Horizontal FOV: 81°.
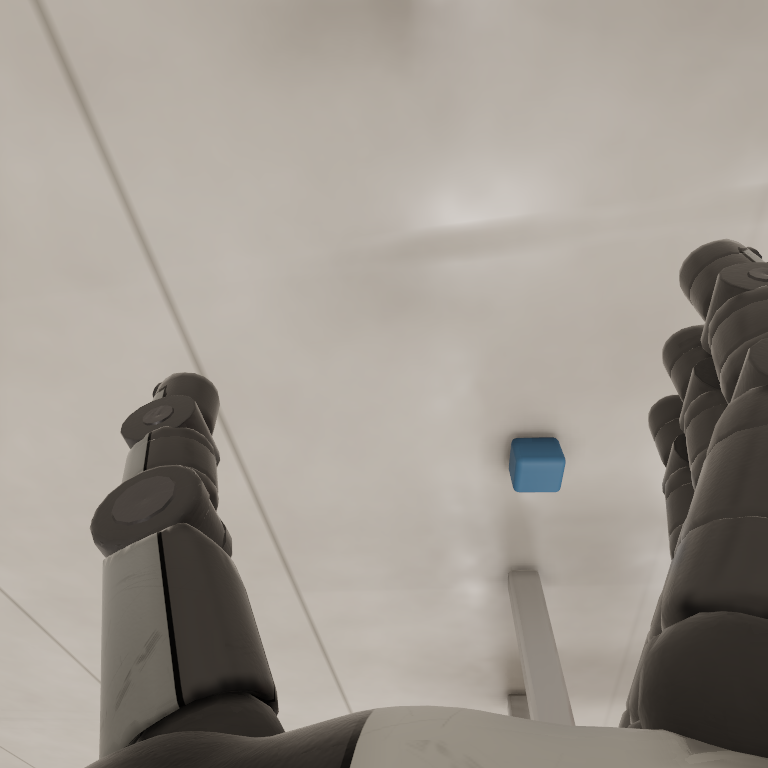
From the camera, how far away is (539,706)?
22.77 inches

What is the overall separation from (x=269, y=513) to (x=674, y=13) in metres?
0.724

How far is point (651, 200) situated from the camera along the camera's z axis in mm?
416

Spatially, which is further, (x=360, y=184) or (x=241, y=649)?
(x=360, y=184)

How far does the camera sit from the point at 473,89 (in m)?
0.377

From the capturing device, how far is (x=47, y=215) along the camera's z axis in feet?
1.511

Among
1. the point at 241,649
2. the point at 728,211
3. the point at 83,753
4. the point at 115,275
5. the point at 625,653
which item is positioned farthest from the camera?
the point at 83,753

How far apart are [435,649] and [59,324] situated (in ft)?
2.836

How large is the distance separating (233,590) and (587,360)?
0.512 meters

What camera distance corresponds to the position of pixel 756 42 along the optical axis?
349 millimetres

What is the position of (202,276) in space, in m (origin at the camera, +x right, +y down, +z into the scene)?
(-0.197, -0.116, 0.487)

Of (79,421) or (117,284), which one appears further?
(79,421)

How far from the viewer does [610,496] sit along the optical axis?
0.634 m

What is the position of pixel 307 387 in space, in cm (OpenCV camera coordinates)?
(-9.6, 0.4, 56.2)

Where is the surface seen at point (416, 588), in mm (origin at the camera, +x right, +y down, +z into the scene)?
(57, 360, 792)

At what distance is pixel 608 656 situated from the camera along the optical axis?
0.880 m

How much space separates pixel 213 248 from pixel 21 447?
46.1 centimetres

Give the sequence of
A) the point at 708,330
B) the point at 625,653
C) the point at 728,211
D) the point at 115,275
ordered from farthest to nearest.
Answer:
the point at 625,653, the point at 115,275, the point at 728,211, the point at 708,330

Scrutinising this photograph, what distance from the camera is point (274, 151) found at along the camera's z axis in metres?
0.414

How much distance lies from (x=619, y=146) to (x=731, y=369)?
0.407 meters

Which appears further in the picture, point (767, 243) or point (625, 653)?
point (625, 653)

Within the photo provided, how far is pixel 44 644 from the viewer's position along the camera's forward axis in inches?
39.70

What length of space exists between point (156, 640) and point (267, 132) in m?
0.436
